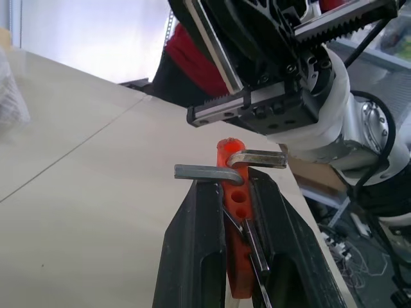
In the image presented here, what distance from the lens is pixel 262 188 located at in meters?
0.077

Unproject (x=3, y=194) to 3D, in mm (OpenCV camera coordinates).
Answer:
(-204, 40, 251)

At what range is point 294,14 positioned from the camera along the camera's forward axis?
127mm

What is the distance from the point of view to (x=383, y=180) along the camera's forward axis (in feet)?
0.735

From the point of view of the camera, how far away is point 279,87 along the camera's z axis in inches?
4.60

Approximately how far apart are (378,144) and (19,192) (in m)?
0.339

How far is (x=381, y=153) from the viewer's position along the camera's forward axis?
201 millimetres

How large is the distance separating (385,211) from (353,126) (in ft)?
0.352

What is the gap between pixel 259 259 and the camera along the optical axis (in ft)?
0.200

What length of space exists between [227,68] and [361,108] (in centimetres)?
14.3

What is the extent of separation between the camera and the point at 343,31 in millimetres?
113

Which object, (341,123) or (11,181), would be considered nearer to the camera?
(341,123)

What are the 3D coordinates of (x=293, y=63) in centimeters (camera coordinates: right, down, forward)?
(4.0, -4.2, 11.5)

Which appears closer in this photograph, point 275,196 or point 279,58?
point 275,196

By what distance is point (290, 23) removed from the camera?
0.390ft

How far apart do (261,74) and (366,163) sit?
0.502 ft

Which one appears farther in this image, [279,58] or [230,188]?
[279,58]

